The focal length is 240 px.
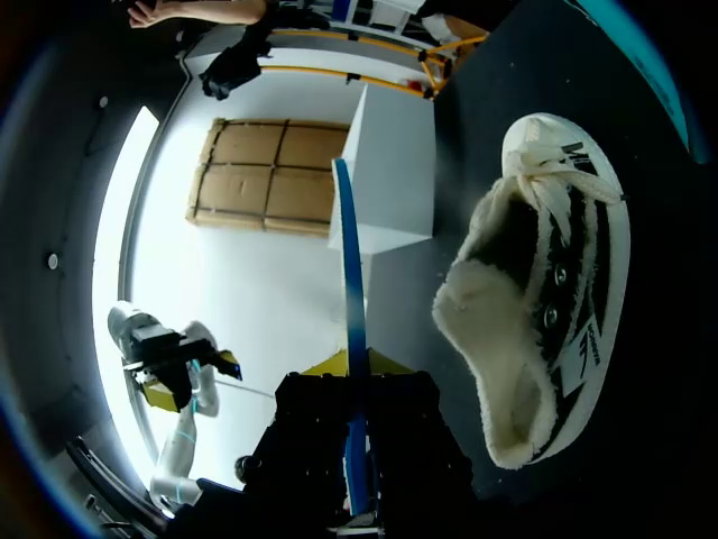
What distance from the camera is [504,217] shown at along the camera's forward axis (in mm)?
119

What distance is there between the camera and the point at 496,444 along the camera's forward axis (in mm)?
113

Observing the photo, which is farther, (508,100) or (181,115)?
(181,115)

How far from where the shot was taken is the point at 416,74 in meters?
1.492

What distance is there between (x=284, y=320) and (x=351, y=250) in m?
1.511

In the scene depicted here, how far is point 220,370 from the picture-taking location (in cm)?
22.6

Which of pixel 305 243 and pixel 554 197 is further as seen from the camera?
pixel 305 243

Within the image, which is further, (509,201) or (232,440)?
(232,440)

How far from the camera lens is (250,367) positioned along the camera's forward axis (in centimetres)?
143.0

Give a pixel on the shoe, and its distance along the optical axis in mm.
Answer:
(550,314), 71 mm

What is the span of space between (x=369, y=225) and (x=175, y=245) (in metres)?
1.709

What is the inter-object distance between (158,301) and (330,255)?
1.403 metres

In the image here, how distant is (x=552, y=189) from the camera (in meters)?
0.084

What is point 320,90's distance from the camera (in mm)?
1535

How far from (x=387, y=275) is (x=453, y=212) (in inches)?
11.23

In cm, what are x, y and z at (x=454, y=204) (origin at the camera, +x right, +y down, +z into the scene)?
(13.6, -8.5, 30.7)

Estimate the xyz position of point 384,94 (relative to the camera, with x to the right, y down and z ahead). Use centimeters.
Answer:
(4.8, -31.8, 35.8)

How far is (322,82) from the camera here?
5.053 feet
